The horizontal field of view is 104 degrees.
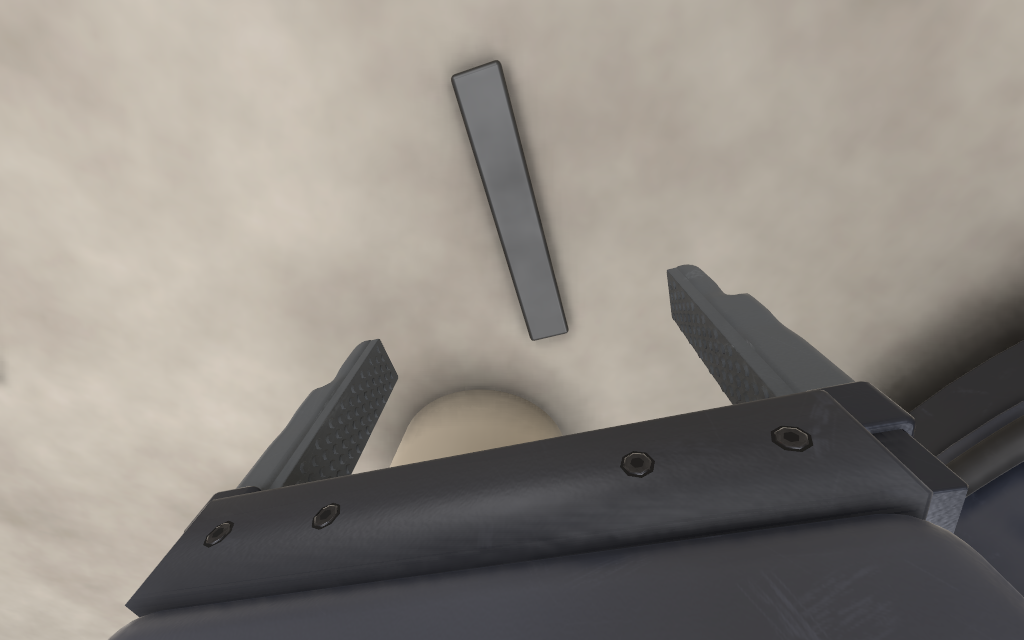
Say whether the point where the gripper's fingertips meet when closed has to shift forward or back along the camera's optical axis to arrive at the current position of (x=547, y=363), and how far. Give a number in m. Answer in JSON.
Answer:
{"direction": "forward", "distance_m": 0.170}

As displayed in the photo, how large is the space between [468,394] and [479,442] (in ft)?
0.20

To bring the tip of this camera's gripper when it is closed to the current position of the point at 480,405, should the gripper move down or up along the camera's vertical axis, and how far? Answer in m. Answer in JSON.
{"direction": "down", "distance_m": 0.065}

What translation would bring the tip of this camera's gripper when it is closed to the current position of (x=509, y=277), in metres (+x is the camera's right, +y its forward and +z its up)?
(-0.005, 0.137, 0.034)

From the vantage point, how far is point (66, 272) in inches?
11.80

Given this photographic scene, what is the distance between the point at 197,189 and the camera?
269 millimetres

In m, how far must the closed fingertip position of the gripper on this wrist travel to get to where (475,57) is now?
0.17

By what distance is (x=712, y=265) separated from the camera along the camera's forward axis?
0.28 m

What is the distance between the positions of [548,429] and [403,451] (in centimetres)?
11.5

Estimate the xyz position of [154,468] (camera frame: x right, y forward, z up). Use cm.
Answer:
(-35.0, 39.5, -14.5)

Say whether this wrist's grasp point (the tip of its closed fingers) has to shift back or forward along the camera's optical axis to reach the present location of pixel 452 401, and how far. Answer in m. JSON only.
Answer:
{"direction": "forward", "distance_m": 0.173}

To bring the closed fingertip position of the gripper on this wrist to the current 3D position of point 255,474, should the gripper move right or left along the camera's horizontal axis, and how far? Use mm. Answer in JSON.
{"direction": "left", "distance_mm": 69}

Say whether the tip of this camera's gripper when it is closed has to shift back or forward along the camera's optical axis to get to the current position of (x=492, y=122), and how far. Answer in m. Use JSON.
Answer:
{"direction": "forward", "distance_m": 0.079}

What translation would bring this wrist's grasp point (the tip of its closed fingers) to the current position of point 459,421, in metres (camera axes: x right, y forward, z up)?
(-0.043, 0.146, -0.073)

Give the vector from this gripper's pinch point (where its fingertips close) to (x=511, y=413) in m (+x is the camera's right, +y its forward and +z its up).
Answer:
(-0.004, 0.160, -0.070)

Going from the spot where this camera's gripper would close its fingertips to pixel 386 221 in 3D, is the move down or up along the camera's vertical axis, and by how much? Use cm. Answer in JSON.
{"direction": "up", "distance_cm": 7.0}

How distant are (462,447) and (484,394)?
0.207 feet

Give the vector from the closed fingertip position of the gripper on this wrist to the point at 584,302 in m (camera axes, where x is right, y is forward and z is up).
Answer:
(0.050, 0.144, 0.016)

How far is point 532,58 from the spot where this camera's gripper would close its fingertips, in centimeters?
17.0

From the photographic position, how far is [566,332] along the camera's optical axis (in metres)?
0.30
